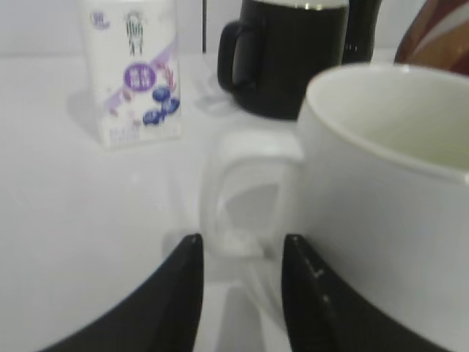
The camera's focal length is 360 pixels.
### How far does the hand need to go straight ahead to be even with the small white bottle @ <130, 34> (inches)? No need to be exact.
5 inches

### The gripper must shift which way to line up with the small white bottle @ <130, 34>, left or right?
left

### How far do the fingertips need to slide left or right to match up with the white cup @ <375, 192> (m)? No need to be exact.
right: 0.03 meters

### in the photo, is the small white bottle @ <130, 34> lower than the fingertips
no

